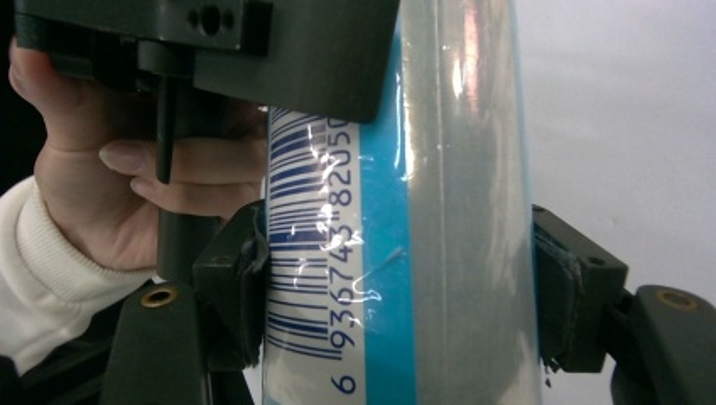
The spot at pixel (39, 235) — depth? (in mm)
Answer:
163
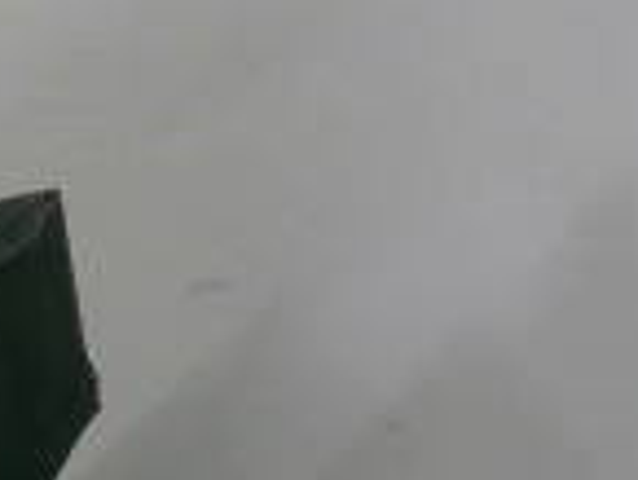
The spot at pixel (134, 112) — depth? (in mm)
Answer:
143
